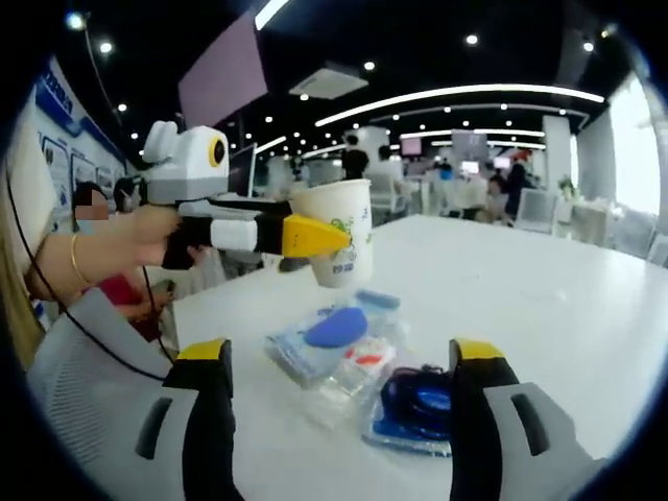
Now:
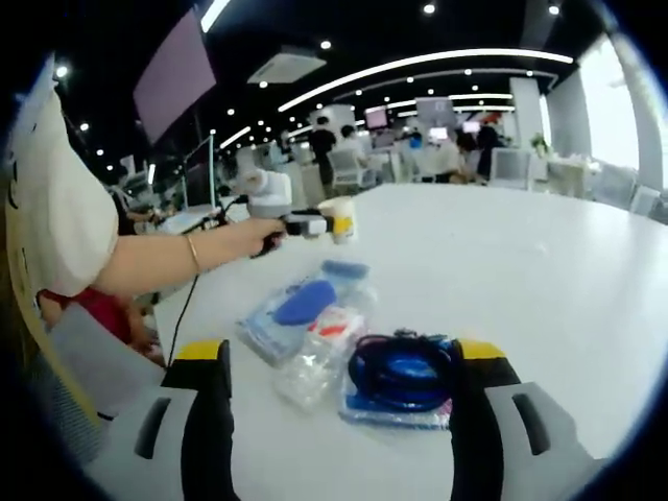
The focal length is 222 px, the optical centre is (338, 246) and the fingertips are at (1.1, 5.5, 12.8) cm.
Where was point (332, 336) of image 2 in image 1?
[368, 365]
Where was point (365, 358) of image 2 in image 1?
[397, 388]
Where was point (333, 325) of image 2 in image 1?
[370, 354]
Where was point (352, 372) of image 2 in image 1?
[384, 400]
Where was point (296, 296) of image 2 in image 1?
[328, 320]
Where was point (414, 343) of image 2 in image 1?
[441, 379]
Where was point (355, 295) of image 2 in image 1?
[387, 327]
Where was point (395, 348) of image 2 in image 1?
[423, 381]
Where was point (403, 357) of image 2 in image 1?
[428, 390]
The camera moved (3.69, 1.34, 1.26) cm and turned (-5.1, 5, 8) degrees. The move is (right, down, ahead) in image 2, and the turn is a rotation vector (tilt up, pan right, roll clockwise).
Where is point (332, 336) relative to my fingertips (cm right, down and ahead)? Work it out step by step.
Same point in image 1: (368, 365)
Lens distortion: too large to triangulate
Estimated depth ≈ 21.6 cm
Right of the camera ≈ -0.6 cm
Down from the camera ≈ 9.3 cm
Offset = (right, down, depth) - fingertips = (-0.6, 9.3, 21.6) - (1.1, 5.5, 12.8) = (-1.7, 3.8, 8.8) cm
Between the fingers? no
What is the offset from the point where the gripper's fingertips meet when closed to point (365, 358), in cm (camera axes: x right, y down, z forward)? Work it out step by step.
Same point in image 1: (397, 388)
Lens distortion: too large to triangulate
Estimated depth ≈ 19.5 cm
Right of the camera ≈ 2.6 cm
Down from the camera ≈ 10.9 cm
Offset = (right, down, depth) - fingertips = (2.6, 10.9, 19.5) - (1.1, 5.5, 12.8) = (1.5, 5.4, 6.7) cm
Between the fingers? no
